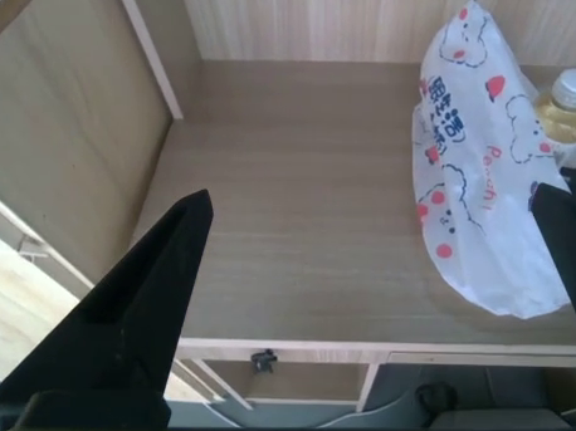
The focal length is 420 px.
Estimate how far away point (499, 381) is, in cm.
107.5
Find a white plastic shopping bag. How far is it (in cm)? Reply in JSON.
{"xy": [484, 162], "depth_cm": 43.0}
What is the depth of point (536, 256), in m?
0.396
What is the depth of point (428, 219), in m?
0.475
